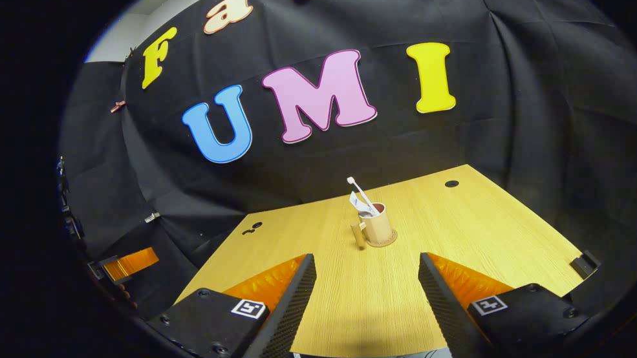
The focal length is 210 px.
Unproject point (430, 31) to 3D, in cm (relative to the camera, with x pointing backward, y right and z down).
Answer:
(-46.8, 35.7, -58.8)

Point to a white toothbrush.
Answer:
(359, 190)

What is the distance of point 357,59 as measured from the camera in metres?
0.57

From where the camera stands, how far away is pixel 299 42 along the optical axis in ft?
1.81

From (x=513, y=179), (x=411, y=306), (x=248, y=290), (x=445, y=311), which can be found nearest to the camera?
(x=445, y=311)

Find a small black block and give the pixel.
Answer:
(584, 263)

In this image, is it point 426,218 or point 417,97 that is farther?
point 417,97

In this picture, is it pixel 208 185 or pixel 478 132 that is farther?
pixel 208 185

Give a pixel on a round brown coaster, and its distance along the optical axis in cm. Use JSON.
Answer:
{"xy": [384, 242], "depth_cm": 51.7}

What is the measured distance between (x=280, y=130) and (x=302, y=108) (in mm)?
122

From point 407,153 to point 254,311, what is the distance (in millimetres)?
773

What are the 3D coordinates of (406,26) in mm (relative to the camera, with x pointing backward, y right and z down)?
(-477, 267, -594)

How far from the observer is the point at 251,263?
2.053ft

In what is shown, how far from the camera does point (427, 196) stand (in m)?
0.63

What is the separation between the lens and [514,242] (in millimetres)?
290

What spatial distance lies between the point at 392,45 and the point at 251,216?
39.93 inches

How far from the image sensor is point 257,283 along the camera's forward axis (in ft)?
0.36

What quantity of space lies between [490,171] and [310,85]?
0.82 m

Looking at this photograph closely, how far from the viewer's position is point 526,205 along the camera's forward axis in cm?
50.6

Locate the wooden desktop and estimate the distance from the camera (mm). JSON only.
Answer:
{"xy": [511, 240], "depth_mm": 301}

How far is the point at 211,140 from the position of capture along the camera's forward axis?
759 millimetres
